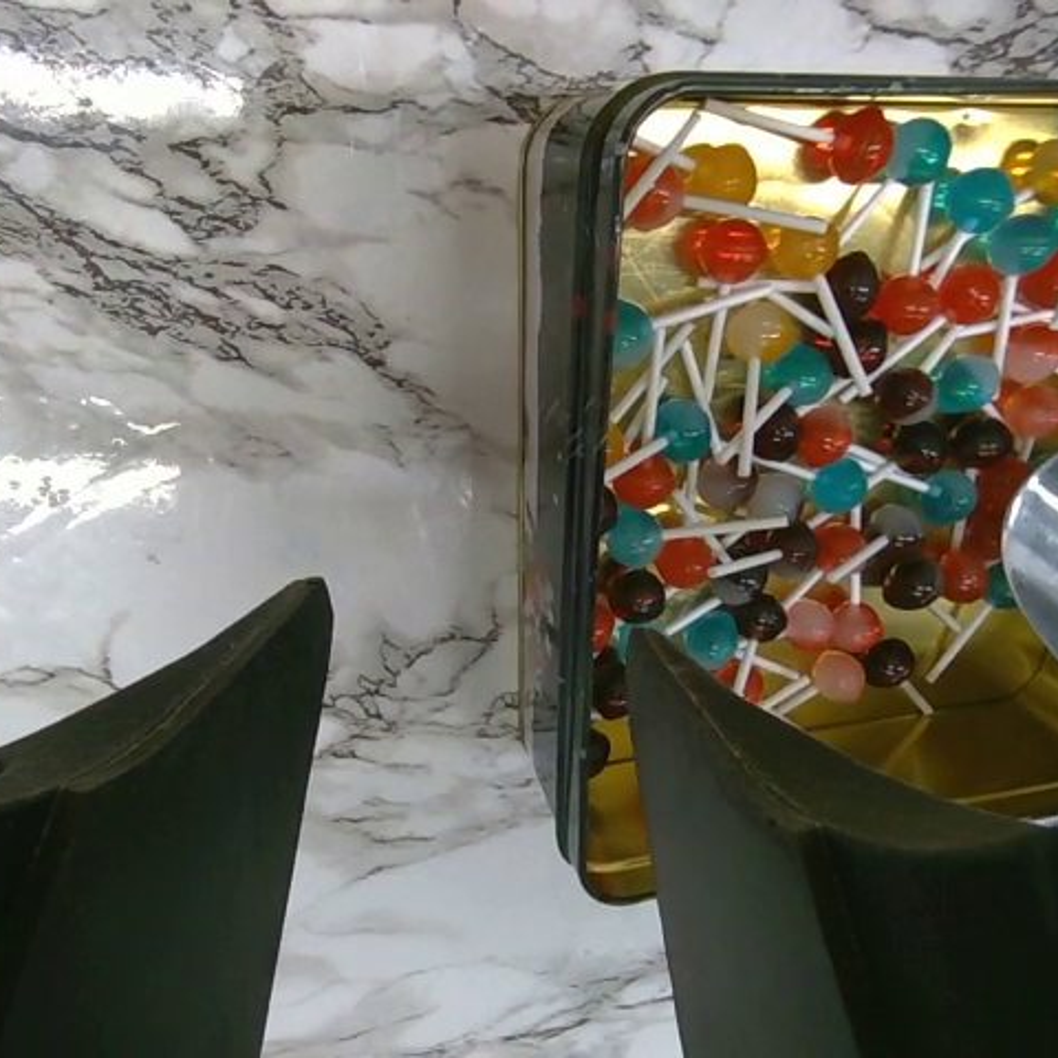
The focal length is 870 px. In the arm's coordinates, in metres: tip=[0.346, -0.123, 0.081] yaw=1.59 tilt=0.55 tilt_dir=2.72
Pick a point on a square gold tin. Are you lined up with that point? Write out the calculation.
Square gold tin: pixel (1015, 739)
Where the gripper would land: (409, 522)
Gap right in the image ≈ 0.171 m
Gap up in the image ≈ -0.075 m
Image right, in the arm's axes = (cos(yaw), sin(yaw)) = (cos(1.59), sin(1.59)) = (-0.019, 1.000)
Image up, in the arm's axes = (-sin(yaw), cos(yaw)) = (-1.000, -0.019)
Move = gap right * image right + gap up * image up = 0.171 * (-0.019, 1.000) + (-0.075) * (-1.000, -0.019) = (0.072, 0.172) m
New position = tip + move = (0.346, -0.123) + (0.072, 0.172) = (0.418, 0.049) m
Distance to move = sqrt(0.072^2 + 0.172^2) = 0.186 m
Lined up (within 0.02 m)? 0.186 >= 0.02, so no
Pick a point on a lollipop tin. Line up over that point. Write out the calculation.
Lollipop tin: pixel (823, 307)
Where the gripper would land: (409, 522)
Gap right in the image ≈ 0.095 m
Gap up in the image ≈ 0.049 m
Image right, in the arm's axes = (cos(yaw), sin(yaw)) = (cos(1.59), sin(1.59)) = (-0.019, 1.000)
Image up, in the arm's axes = (-sin(yaw), cos(yaw)) = (-1.000, -0.019)
Move = gap right * image right + gap up * image up = 0.095 * (-0.019, 1.000) + 0.049 * (-1.000, -0.019) = (-0.051, 0.094) m
New position = tip + move = (0.346, -0.123) + (-0.051, 0.094) = (0.295, -0.029) m
Distance to move = sqrt((-0.051)^2 + 0.094^2) = 0.107 m
Already lined up (within 0.02 m)? 0.107 >= 0.02, so no
